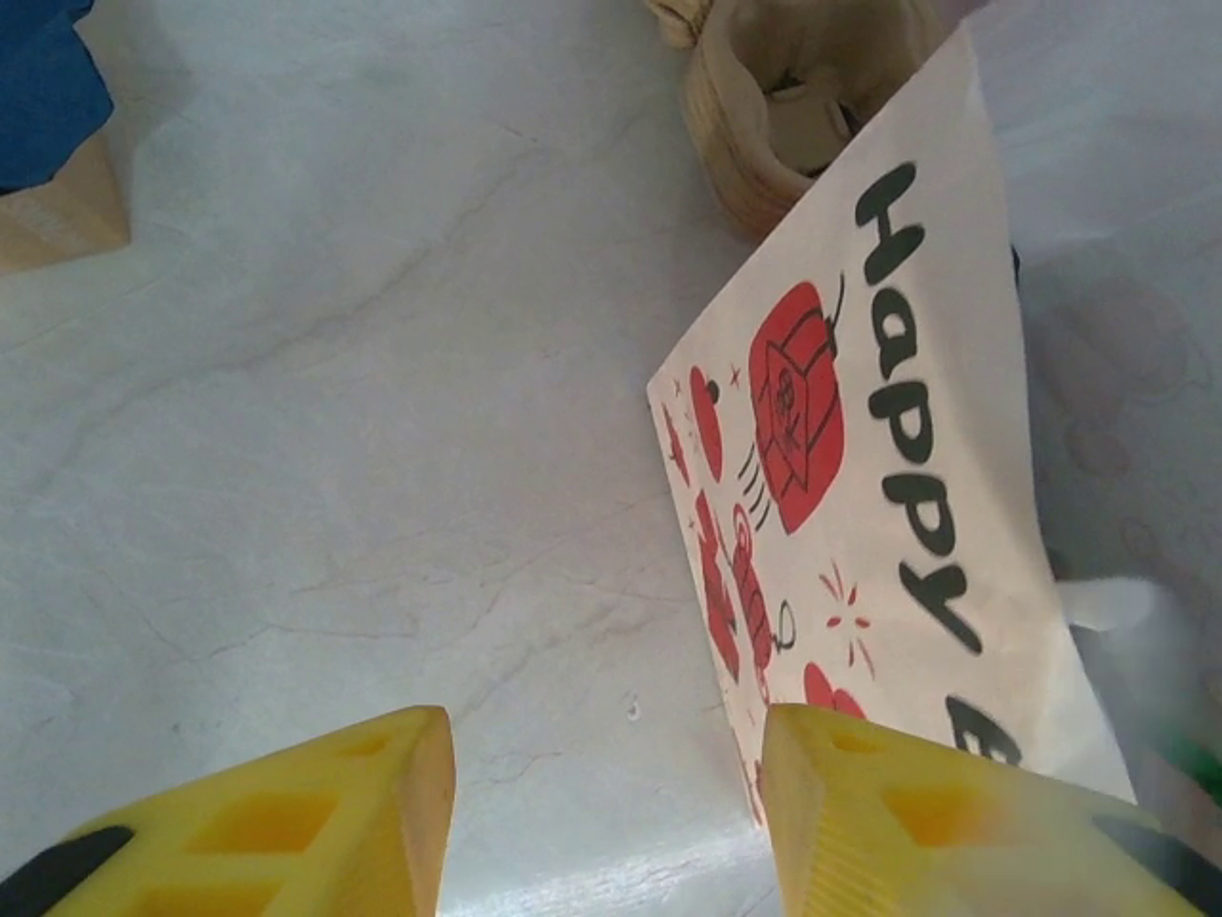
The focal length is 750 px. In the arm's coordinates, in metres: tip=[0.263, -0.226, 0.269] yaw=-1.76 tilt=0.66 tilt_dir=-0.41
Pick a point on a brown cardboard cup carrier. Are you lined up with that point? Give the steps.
Brown cardboard cup carrier: pixel (65, 218)
Spot straight below the gripper: (511, 641)
Error right in the picture ≈ -0.186 m
Error up in the picture ≈ 0.171 m
Picture right, in the arm's axes = (cos(yaw), sin(yaw)) = (cos(-1.76), sin(-1.76)) = (-0.188, -0.982)
Picture up, in the arm's axes = (-sin(yaw), cos(yaw)) = (0.982, -0.188)
Move = error right × picture right + error up × picture up = -0.186 × (-0.188, -0.982) + 0.171 × (0.982, -0.188) = (0.203, 0.151) m
Target = tip + move = (0.263, -0.226) + (0.203, 0.151) = (0.466, -0.075) m
Length of the move = √(0.203² + 0.151²) = 0.253 m
Lined up (within 0.02 m)? 0.253 ≥ 0.02, so no
